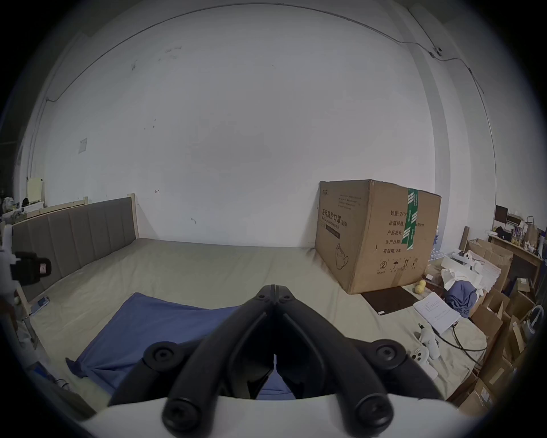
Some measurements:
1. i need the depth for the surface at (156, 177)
About 1.047m from the camera.
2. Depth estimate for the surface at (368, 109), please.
I'd say 1.013m.
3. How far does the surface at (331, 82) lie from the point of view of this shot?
Estimated at 0.958m.
